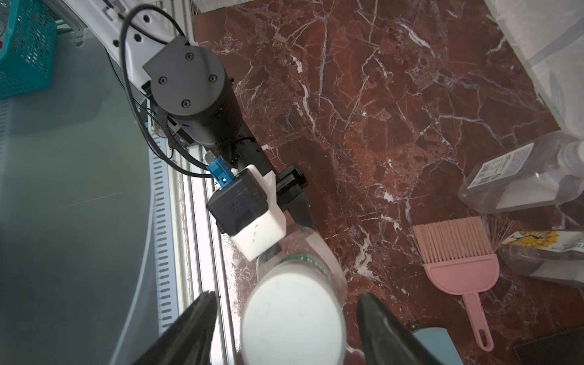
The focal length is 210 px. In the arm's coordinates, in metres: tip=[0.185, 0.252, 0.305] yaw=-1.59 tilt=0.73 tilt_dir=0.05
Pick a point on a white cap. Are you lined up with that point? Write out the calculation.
White cap: at (293, 320)
Where the gripper would land if lowered vertically: (286, 301)
Gap right in the picture ≈ 0.004 m
Gap up in the picture ≈ -0.002 m
Picture right, in the arm's axes = (cos(yaw), sin(yaw)) = (cos(-1.59), sin(-1.59)) = (-0.019, -1.000)
Picture up, in the arm's axes = (-sin(yaw), cos(yaw)) = (1.000, -0.019)
Move = gap right × picture right + gap up × picture up = 0.004 × (-0.019, -1.000) + (-0.002) × (1.000, -0.019) = (-0.002, -0.004) m
New position = tip + move = (0.185, 0.252) + (-0.002, -0.004) = (0.183, 0.248) m
Distance to move = √((-0.002)² + (-0.004)²) = 0.004 m
Lined up (within 0.02 m)? 0.004 < 0.02, so yes
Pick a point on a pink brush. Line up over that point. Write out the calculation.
Pink brush: at (461, 262)
Where the gripper would land if lowered vertically: (286, 301)
Gap right in the picture ≈ 0.290 m
Gap up in the picture ≈ -0.002 m
Picture right, in the arm's axes = (cos(yaw), sin(yaw)) = (cos(-1.59), sin(-1.59)) = (-0.019, -1.000)
Picture up, in the arm's axes = (-sin(yaw), cos(yaw)) = (1.000, -0.019)
Move = gap right × picture right + gap up × picture up = 0.290 × (-0.019, -1.000) + (-0.002) × (1.000, -0.019) = (-0.008, -0.290) m
New position = tip + move = (0.185, 0.252) + (-0.008, -0.290) = (0.177, -0.038) m
Distance to move = √((-0.008)² + (-0.290)²) = 0.290 m
Lined up before moving (within 0.02 m)? 0.290 ≥ 0.02, so no
